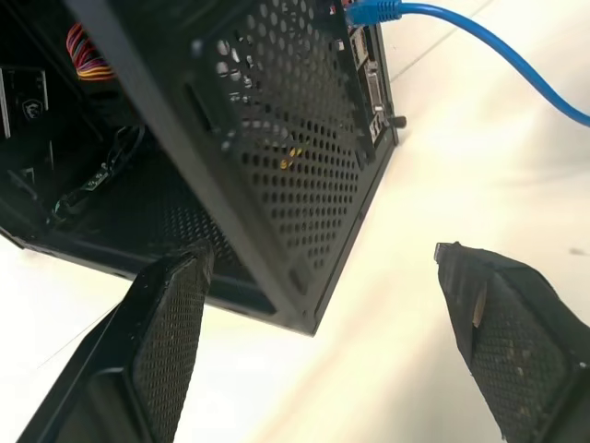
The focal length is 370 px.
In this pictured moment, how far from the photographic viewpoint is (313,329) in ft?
0.680

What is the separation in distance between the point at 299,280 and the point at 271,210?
46 mm

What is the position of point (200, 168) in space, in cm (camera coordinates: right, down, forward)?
(-3.2, -1.9, 12.2)

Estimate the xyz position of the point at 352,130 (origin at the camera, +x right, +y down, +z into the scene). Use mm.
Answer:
(36, -58, 226)

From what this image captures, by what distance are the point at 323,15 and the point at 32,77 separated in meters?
0.272

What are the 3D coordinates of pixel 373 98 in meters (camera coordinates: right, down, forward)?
(0.054, -0.087, 0.252)

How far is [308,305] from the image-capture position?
0.650 feet

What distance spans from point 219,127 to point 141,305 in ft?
0.247

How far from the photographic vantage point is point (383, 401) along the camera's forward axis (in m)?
0.178

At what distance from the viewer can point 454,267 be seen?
3.66 inches

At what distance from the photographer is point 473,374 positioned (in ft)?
0.269

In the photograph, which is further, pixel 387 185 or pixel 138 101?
pixel 387 185

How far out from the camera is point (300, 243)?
182 mm

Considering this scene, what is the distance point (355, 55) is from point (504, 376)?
201mm

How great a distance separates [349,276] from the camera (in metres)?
0.241

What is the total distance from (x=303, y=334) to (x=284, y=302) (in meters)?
0.039

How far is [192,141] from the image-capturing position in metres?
0.115

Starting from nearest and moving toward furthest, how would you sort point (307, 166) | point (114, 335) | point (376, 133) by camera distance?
point (114, 335)
point (307, 166)
point (376, 133)

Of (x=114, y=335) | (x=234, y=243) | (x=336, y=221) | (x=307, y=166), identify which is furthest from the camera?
(x=336, y=221)

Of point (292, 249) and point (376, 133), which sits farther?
point (376, 133)

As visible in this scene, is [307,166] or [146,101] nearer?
[146,101]

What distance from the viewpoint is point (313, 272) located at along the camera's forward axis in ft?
0.651

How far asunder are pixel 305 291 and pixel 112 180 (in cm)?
27.7
